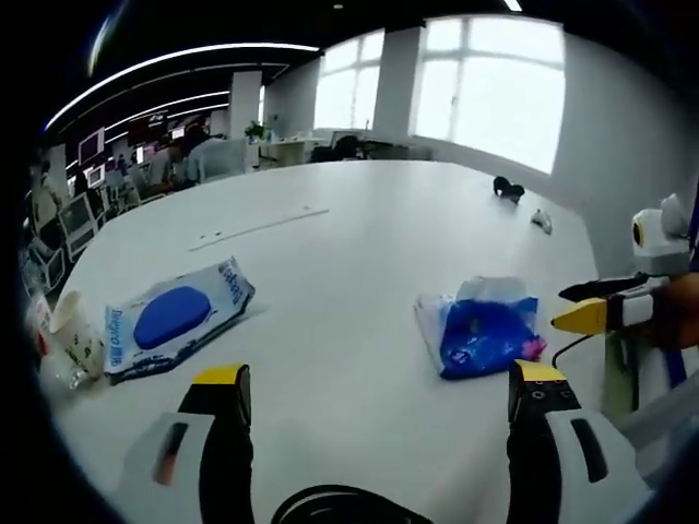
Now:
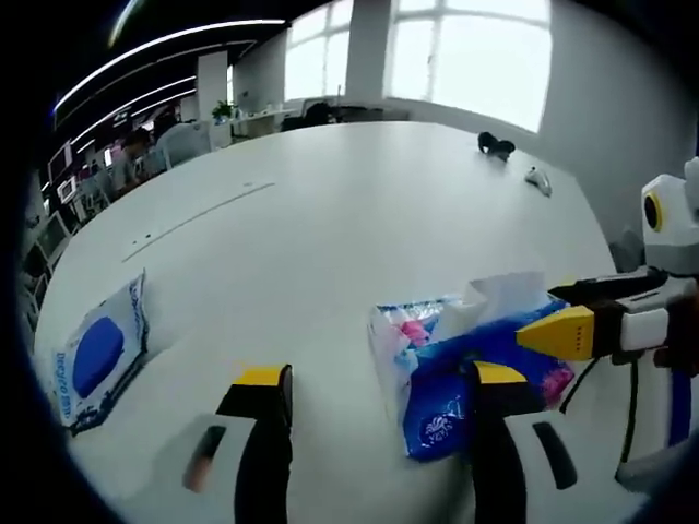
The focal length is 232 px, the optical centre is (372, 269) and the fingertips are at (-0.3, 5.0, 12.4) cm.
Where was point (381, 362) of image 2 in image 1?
[424, 325]
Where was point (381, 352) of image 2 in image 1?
[425, 318]
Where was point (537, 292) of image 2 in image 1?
[522, 291]
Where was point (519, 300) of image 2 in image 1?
[506, 293]
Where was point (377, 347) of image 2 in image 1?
[421, 317]
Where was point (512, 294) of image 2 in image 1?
[504, 289]
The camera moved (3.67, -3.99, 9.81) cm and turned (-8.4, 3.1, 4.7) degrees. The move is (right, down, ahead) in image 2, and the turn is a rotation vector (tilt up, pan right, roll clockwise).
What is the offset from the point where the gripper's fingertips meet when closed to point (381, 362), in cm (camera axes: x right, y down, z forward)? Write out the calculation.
Same point in image 1: (424, 325)
Lens distortion: small
With the camera's turn undone = (424, 325) rotated by (8.4, -3.1, -4.7) degrees = (413, 286)
Shift in y = 286 - 362 = -76 px
Pixels from centre = 286 - 269 = 17 px
Depth = (focal length * move down - pixels from centre * move ahead) / shift = (232 * (-3.99) - 17 * 9.81) / (-76) = (-925.68 - 166.77) / (-76) = -1092.45 / (-76) = 14.4 cm
Right of the camera: about 0.6 cm
Down from the camera: about 6.1 cm
Offset = (right, down, depth) - fingertips = (0.6, 6.1, 14.4) - (-0.3, 5.0, 12.4) = (0.9, 1.1, 2.0) cm
Would closing now pinch that exact spot? no
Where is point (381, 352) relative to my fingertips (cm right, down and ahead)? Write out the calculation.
Same point in image 1: (425, 318)
Lens distortion: small
With the camera's turn undone = (425, 318) rotated by (8.4, -3.1, -4.7) degrees = (413, 279)
Shift in y = 279 - 352 = -73 px
Pixels from centre = 279 - 269 = 10 px
Depth = (focal length * move down - pixels from centre * move ahead) / shift = (232 * (-3.99) - 10 * 9.81) / (-73) = (-925.68 - 98.1) / (-73) = -1023.78 / (-73) = 14.0 cm
Right of the camera: about 0.6 cm
Down from the camera: about 5.2 cm
Offset = (right, down, depth) - fingertips = (0.6, 5.2, 14.0) - (-0.3, 5.0, 12.4) = (0.9, 0.2, 1.6) cm
Would closing now pinch that exact spot? no
